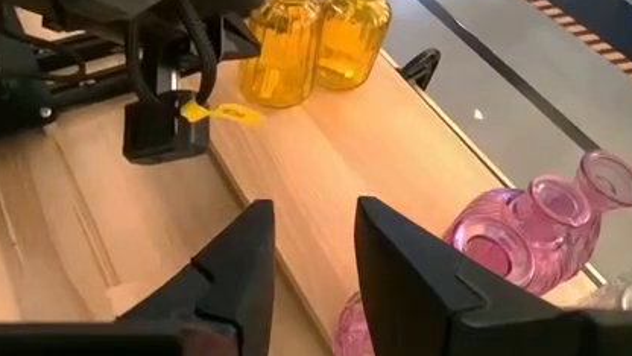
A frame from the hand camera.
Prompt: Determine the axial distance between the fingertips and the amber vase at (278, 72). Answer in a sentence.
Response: The amber vase at (278, 72) lies ahead of the gripper tips, along the gripper axis, by 0.295 m.

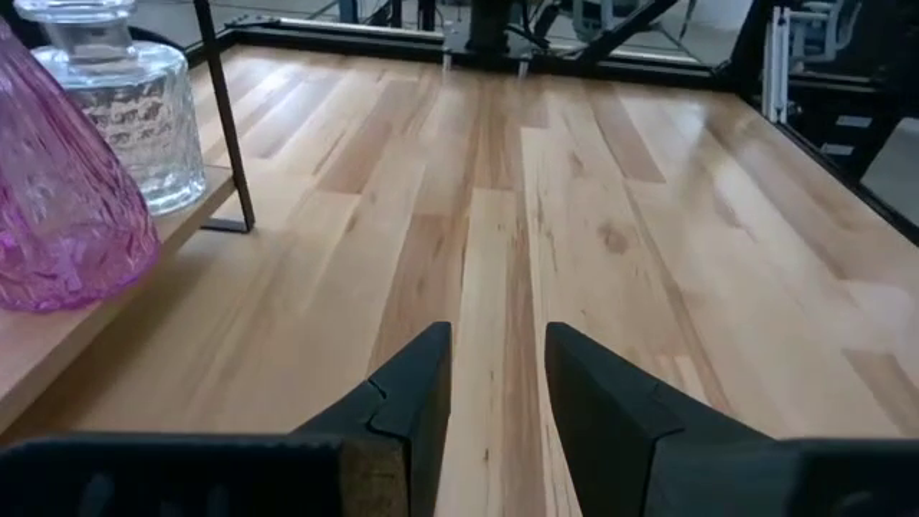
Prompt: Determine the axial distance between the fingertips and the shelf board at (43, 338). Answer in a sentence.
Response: The shelf board at (43, 338) lies ahead of the gripper tips, along the gripper axis, by 0.064 m.

